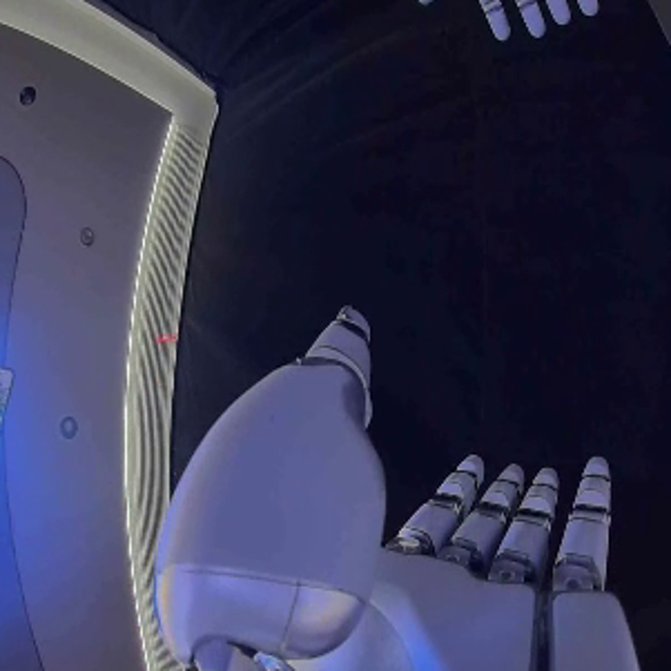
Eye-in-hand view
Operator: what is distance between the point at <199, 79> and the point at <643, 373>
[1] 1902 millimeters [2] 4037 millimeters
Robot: 1
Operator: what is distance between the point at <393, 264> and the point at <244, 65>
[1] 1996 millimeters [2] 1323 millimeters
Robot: 2
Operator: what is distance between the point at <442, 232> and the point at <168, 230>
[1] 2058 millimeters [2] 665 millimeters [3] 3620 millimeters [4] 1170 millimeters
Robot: 4
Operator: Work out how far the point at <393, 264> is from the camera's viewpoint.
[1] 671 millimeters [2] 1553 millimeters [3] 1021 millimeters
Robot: 1
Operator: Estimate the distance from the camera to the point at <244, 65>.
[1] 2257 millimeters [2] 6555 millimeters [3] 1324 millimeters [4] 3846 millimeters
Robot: 3
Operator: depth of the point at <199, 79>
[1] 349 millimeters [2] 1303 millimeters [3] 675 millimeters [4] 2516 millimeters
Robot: 2
